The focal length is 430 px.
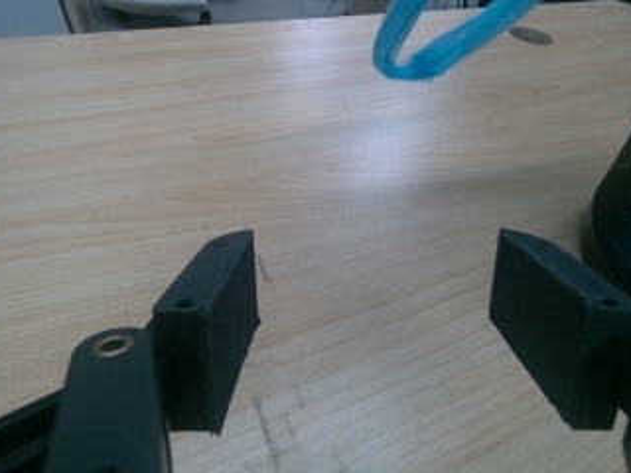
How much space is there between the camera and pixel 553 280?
3.12 inches

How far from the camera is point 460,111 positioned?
333mm

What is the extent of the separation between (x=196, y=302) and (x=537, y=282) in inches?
2.58

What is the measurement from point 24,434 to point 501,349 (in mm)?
182

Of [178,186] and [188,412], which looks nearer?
[188,412]

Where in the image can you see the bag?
[436,48]

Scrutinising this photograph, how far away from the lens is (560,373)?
7.6 cm

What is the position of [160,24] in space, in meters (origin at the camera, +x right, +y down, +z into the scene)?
(-0.633, -0.868, 1.769)

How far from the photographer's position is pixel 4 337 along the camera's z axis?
0.178 metres

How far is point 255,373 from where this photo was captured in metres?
0.176

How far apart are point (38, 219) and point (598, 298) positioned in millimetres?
243

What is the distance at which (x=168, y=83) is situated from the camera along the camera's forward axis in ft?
1.067

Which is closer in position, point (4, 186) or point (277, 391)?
point (277, 391)

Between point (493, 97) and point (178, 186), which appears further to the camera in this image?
point (493, 97)

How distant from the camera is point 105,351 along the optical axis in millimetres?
67

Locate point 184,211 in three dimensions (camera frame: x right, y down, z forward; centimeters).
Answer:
(-7.1, -1.3, 23.4)

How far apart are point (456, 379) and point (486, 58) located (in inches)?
13.72

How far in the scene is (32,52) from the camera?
34.4cm
